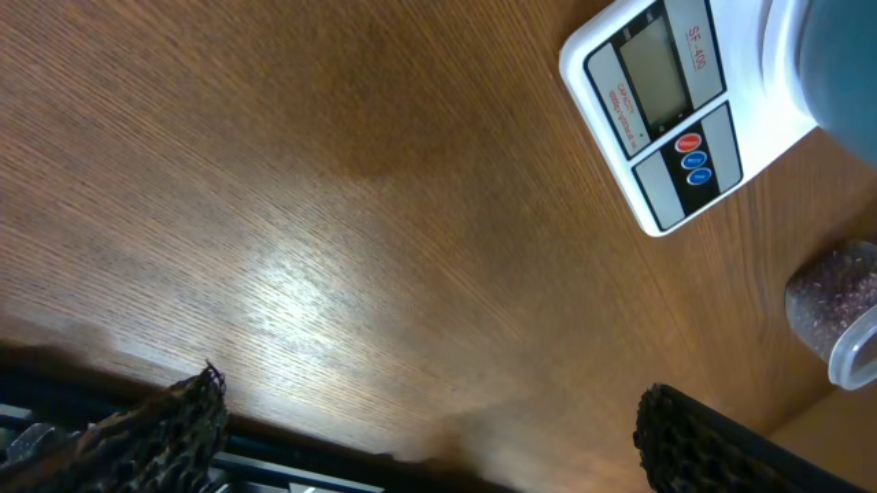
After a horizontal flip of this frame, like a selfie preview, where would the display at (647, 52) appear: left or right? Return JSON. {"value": "left"}
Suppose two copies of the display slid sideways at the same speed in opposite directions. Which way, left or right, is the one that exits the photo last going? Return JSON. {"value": "left"}
